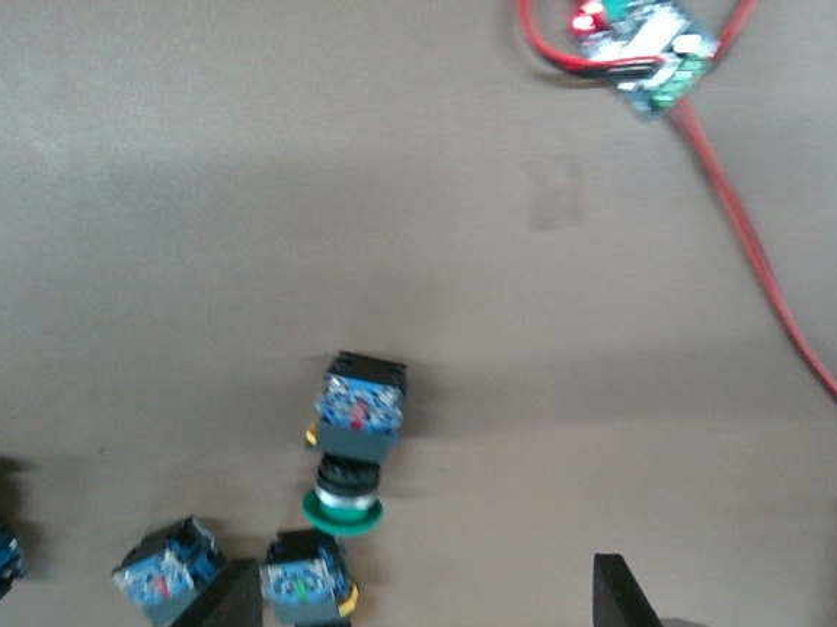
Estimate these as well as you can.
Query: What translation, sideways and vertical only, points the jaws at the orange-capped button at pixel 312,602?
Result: left by 0.067 m / down by 0.072 m
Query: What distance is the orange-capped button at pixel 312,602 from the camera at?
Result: 0.282 m
